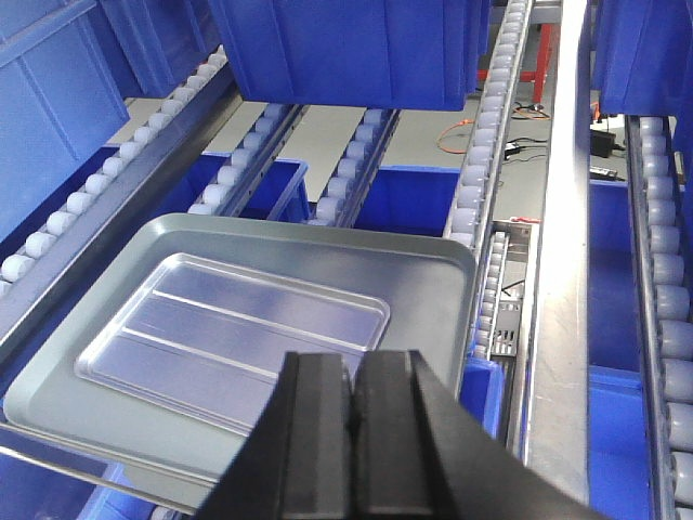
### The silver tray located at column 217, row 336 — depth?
Somewhere near 45.0 centimeters.

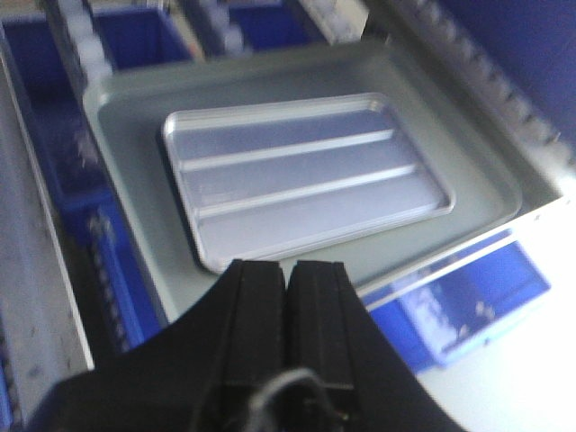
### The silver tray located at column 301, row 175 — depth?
Somewhere near 37.0 centimeters.

